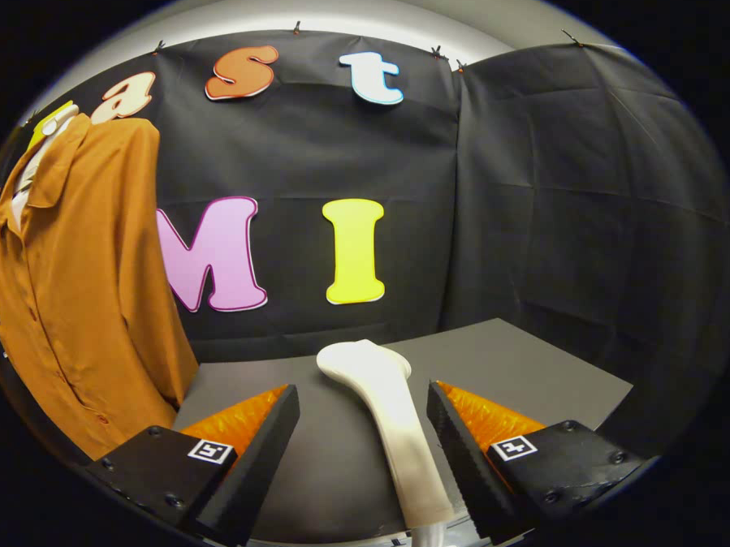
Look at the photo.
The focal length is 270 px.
How do the white garment steamer at (x=390, y=413) and point (x=248, y=176) compare, which is closer to the camera? Tell me briefly.
The white garment steamer at (x=390, y=413) is nearer the lens.
What is the depth value of the dark counter at (x=529, y=363)? A rough figure will do. Tell me briefly.
307 mm, roughly.
Estimate the distance between the camera and point (x=380, y=265). A rough figure will do. Tell me briefly.
Roughly 779 mm.
What distance is there between the dark counter at (x=529, y=363) and the white garment steamer at (x=390, y=413)? A rough figure will do. Tell me briefly.
Estimated: 241 mm.
Estimate depth: point (x=481, y=295). A rough figure will do. Tell me briefly.
Roughly 868 mm from the viewpoint.
how far away is point (x=233, y=152) from the camera in this shot
A rough figure will do. Tell me briefly.
It's roughly 558 mm from the lens.
Given 270 mm, is point (x=588, y=226) nearer the camera than that? Reply YES or NO.
NO
